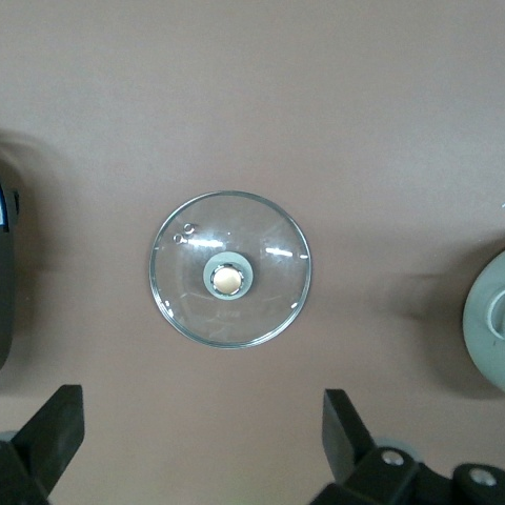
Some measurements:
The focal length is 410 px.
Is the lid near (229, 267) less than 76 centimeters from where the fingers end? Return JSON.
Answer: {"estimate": true}
